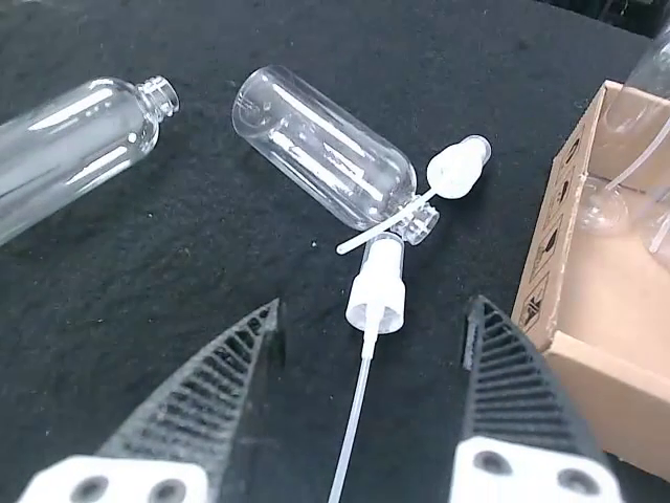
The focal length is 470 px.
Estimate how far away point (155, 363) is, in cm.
18.5
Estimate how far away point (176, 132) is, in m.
0.255
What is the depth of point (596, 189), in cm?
24.7
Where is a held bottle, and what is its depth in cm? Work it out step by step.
Pixel: (79, 141)
Edges: (48, 103), (97, 184)
Size in the image = sqrt((97 - 48)^2 + (184 - 103)^2) = 95 px
Actual size: about 4.2 cm
Depth = focal length * actual size / size in the image = 470 * 4.2 / 95 = 20.8 cm
